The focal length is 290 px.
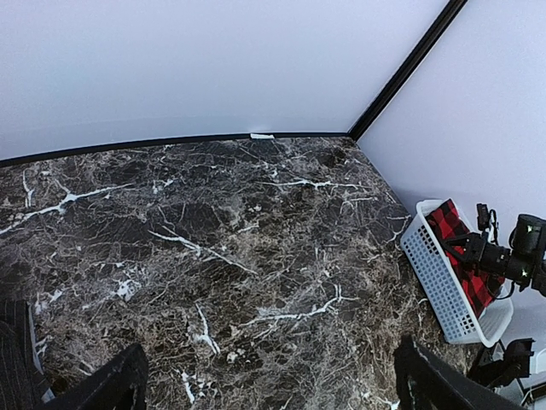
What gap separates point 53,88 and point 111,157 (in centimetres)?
15.4

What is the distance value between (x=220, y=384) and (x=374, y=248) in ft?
1.365

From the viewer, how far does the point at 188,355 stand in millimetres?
315

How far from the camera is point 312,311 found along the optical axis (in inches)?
16.90

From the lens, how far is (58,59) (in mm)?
297

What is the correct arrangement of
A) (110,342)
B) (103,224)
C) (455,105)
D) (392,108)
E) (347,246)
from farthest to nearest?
(392,108), (455,105), (347,246), (103,224), (110,342)

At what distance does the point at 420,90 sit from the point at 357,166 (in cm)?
29.7

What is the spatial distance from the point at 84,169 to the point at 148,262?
0.623ft

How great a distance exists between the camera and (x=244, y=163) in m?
0.566

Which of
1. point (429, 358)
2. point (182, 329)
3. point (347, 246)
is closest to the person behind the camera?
point (429, 358)

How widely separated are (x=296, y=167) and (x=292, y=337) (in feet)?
1.190

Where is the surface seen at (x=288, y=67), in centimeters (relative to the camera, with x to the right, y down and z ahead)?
(4.7, -28.0, 55.0)

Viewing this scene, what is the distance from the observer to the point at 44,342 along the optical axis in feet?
0.796

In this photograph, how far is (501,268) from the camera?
1.356 feet

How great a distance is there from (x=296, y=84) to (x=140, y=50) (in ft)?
1.148

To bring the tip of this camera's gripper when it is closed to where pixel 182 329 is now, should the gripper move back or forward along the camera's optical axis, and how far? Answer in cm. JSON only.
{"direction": "forward", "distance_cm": 24.0}

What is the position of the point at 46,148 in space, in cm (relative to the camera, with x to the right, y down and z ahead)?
(-37.3, -9.8, 39.5)

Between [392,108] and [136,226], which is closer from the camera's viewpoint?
[136,226]

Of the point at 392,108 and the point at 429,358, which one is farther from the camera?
the point at 392,108

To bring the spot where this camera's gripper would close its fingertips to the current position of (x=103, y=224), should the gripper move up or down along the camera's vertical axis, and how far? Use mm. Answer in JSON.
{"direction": "up", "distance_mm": 29}

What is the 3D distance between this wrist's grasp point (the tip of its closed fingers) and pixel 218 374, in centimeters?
27.7

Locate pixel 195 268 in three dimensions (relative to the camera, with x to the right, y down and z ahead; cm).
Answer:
(-9.7, 8.7, 39.3)

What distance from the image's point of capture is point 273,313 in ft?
1.315

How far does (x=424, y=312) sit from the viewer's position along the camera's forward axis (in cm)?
53.2

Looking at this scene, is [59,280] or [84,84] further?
[84,84]

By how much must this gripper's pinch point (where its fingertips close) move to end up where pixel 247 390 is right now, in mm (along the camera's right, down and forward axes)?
(-25, 176, 224)

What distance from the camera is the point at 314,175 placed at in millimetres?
641
